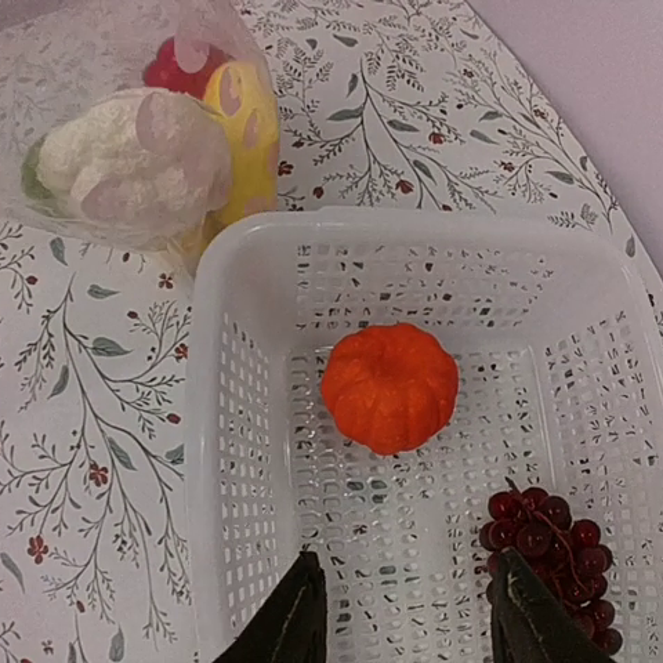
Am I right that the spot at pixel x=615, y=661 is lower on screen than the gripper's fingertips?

yes

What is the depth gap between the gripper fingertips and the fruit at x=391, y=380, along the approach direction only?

156 millimetres

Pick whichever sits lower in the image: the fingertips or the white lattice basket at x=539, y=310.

the fingertips

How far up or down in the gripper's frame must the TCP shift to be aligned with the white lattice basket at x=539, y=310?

38 millimetres down

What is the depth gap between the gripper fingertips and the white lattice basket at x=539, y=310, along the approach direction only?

235 millimetres

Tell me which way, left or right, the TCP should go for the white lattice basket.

right

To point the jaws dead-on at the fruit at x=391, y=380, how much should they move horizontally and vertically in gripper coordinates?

6 millimetres to the left, then 46 millimetres down

